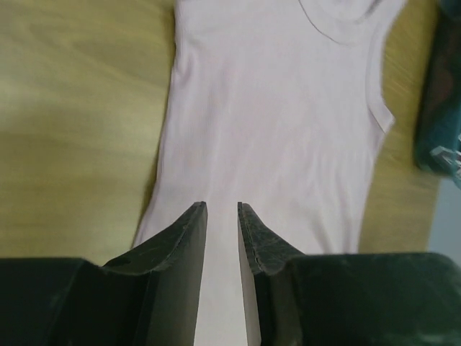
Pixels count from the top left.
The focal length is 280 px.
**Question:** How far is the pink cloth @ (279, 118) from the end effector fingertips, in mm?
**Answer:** 183 mm

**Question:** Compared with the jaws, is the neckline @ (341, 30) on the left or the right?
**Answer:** Right

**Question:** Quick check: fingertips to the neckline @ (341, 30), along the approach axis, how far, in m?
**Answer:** 0.275 m

